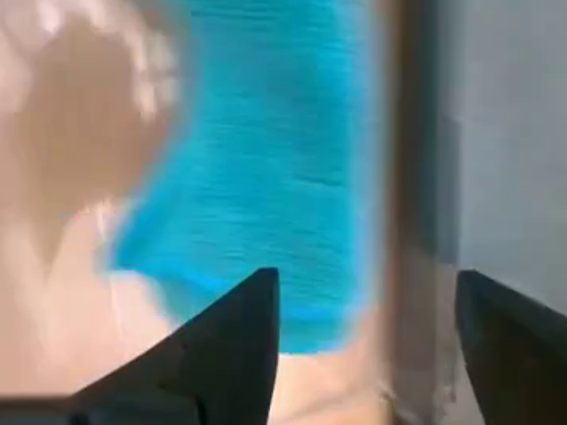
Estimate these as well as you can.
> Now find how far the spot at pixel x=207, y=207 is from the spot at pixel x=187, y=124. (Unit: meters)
0.032 meters
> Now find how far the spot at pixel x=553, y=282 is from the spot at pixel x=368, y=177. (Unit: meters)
0.145 meters
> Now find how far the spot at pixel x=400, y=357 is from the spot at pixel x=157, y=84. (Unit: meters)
0.173 meters
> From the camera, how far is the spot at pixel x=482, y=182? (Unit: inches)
9.6 inches
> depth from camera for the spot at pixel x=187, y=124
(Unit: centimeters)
19.4 centimeters
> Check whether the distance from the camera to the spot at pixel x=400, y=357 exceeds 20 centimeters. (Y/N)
Y
